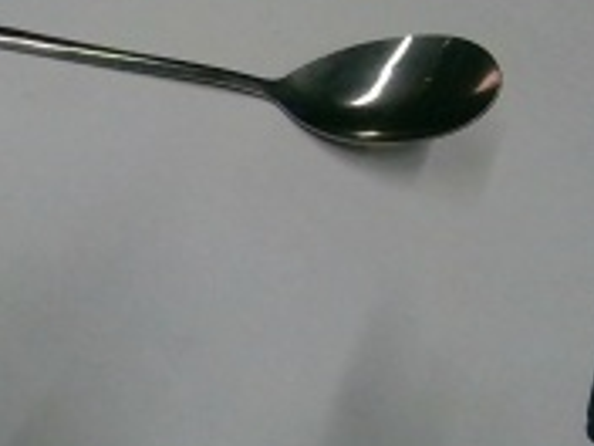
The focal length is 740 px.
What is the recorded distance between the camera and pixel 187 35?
0.196 meters

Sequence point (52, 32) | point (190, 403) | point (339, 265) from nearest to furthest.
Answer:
point (190, 403), point (339, 265), point (52, 32)

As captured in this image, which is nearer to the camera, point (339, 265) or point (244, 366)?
point (244, 366)

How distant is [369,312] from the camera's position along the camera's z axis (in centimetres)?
15.6

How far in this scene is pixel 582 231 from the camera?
0.189 m

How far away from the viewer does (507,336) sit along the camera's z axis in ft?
0.533

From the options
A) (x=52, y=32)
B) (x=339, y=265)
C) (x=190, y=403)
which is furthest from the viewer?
(x=52, y=32)

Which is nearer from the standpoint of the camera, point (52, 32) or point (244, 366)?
point (244, 366)

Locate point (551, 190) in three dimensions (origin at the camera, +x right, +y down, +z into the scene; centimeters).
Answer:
(6.2, -0.8, 19.6)

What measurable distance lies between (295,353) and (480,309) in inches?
1.75

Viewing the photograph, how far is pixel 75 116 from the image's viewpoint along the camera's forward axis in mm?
166

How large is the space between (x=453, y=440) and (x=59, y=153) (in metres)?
0.101

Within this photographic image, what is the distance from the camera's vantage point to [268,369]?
0.460 feet

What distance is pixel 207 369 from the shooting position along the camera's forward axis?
136 millimetres

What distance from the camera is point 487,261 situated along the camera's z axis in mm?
174

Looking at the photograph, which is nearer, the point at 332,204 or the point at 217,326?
the point at 217,326

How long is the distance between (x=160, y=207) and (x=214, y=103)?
0.123ft

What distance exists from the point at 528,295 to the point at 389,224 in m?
0.033

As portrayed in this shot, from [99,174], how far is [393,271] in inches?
2.66

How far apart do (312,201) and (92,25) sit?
2.98 inches

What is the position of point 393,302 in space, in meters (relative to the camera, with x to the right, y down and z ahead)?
(0.019, 0.017, 0.159)

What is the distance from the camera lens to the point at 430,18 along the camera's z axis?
0.758 ft

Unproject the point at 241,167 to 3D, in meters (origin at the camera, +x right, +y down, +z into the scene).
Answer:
(-0.013, -0.013, 0.172)
